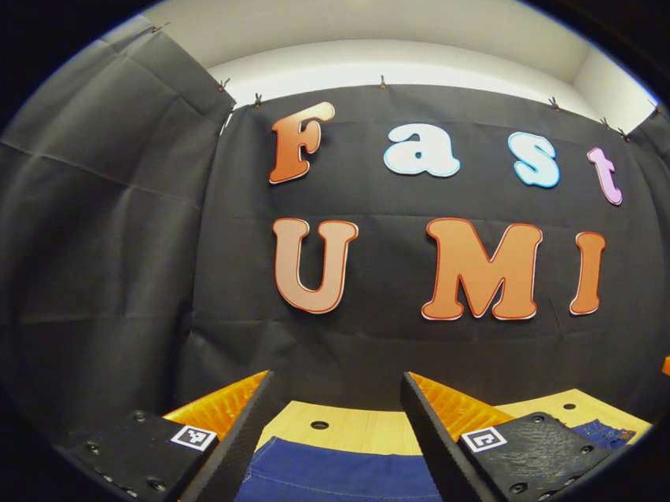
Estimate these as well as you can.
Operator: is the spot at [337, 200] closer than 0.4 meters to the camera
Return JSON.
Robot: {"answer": false}
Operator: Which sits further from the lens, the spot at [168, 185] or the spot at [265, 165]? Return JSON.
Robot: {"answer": "spot at [265, 165]"}
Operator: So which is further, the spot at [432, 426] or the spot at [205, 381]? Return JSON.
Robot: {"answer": "spot at [205, 381]"}
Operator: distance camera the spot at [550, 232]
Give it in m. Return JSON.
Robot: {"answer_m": 0.570}
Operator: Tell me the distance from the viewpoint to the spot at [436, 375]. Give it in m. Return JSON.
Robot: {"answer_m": 0.625}
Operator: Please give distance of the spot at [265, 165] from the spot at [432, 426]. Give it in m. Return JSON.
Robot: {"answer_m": 0.973}
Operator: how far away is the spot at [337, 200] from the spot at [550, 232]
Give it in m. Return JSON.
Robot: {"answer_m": 0.691}
